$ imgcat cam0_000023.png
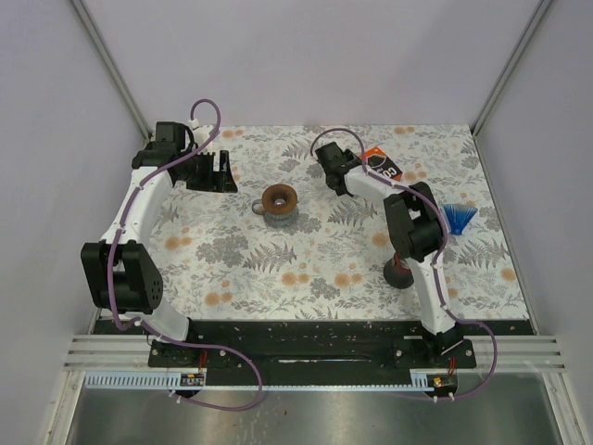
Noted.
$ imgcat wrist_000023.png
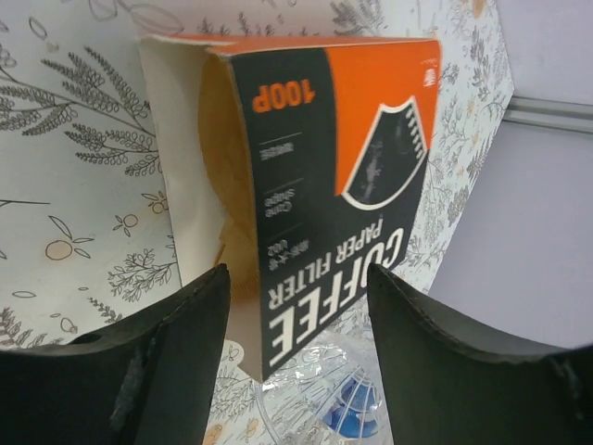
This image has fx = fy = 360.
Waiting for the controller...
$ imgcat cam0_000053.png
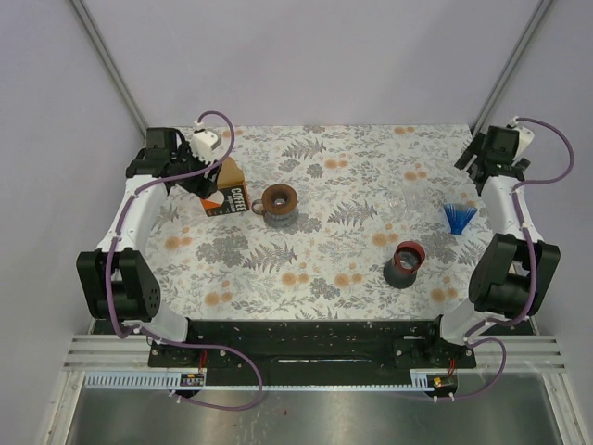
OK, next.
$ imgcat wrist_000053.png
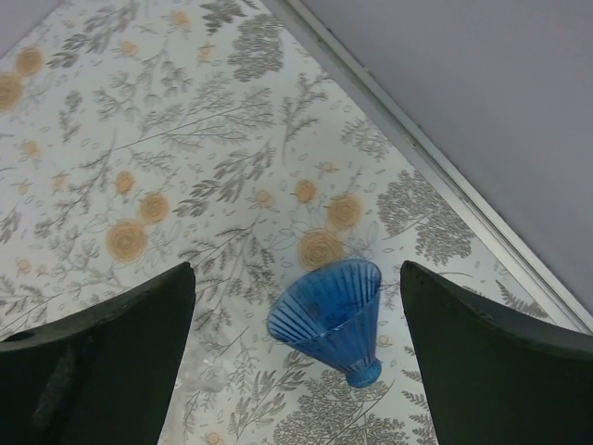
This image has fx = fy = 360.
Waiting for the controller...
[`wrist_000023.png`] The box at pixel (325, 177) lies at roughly 0.136 m from the camera.
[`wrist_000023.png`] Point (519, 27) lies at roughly 0.377 m from the camera.
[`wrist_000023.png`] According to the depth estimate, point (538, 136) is 0.496 m from the camera.
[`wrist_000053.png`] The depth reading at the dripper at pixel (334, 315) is 0.292 m.
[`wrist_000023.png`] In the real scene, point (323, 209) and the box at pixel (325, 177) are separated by 0.013 m, point to point.
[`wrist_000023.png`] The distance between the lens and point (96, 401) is 0.055 m.
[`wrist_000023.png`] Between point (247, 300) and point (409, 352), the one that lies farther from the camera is point (247, 300).
